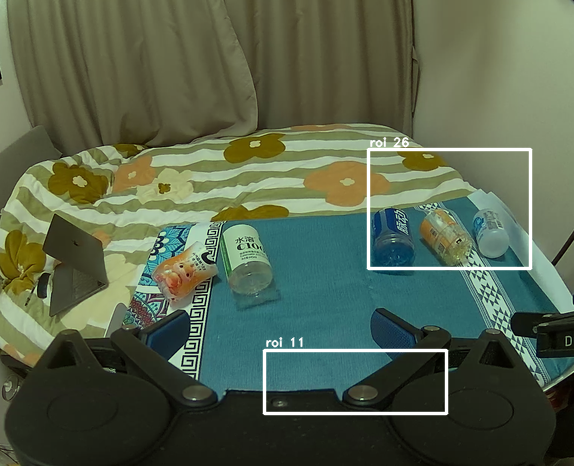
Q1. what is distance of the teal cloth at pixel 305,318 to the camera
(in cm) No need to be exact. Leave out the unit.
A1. 35

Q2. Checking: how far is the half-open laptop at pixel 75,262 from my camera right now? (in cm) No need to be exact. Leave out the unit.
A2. 60

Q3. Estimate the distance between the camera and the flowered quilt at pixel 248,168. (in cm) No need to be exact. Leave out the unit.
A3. 106

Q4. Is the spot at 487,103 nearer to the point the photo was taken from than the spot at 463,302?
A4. no

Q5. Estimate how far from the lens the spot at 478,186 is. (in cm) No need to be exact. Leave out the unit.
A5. 100

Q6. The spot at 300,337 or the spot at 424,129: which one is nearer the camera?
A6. spot at 300,337

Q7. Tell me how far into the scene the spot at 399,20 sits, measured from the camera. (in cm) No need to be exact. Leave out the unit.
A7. 110

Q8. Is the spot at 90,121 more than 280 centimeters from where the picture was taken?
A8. no

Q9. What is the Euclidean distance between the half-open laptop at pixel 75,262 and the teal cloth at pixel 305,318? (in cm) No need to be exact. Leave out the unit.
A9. 64

